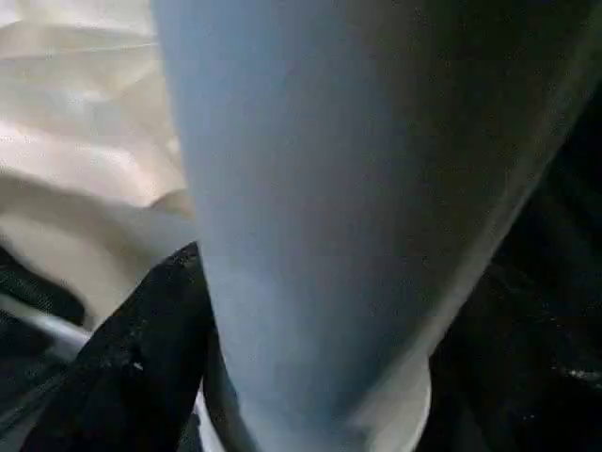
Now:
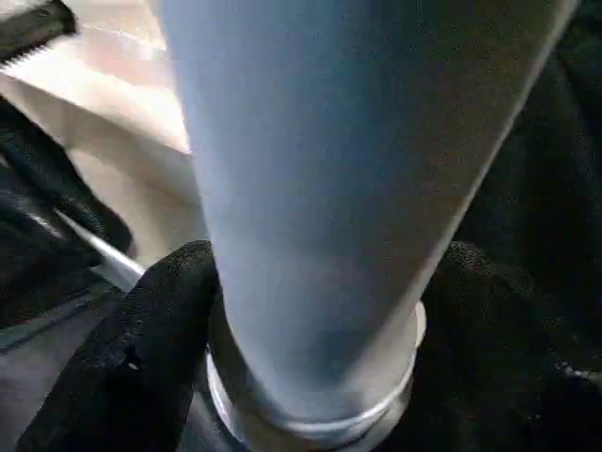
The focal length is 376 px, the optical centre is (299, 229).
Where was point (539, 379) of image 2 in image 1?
on the gripper
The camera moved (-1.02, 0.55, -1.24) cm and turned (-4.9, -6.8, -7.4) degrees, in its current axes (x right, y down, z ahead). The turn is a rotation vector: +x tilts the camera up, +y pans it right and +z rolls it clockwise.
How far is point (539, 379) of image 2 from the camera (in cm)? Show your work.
In image 1: it moves with the camera, so can't triangulate
Estimated depth ≈ 6.0 cm
